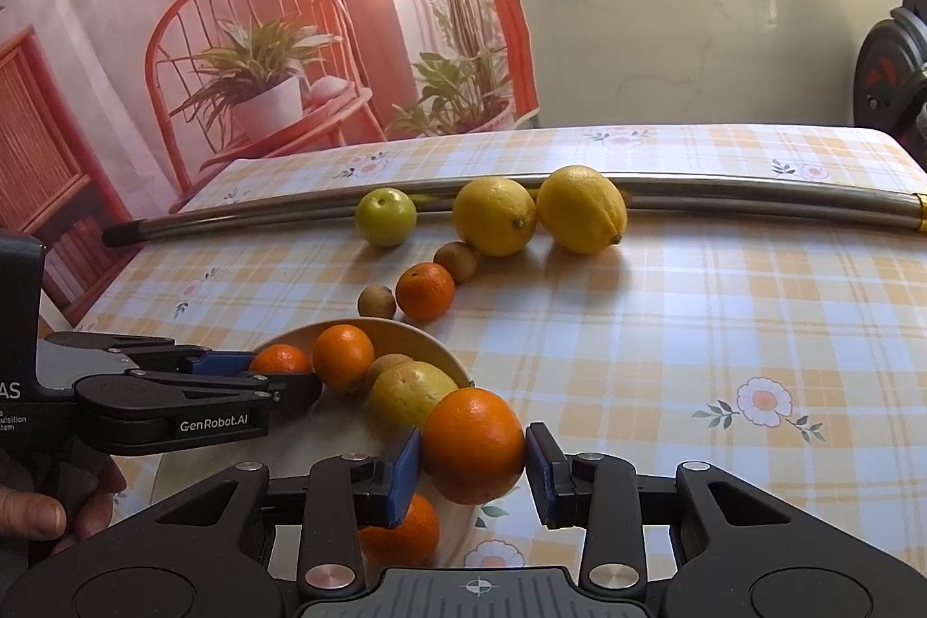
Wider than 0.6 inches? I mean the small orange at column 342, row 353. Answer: yes
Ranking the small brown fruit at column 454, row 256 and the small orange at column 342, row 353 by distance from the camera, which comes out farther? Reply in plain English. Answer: The small brown fruit, it's more distant.
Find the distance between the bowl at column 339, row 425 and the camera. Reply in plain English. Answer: Around 10.3 inches.
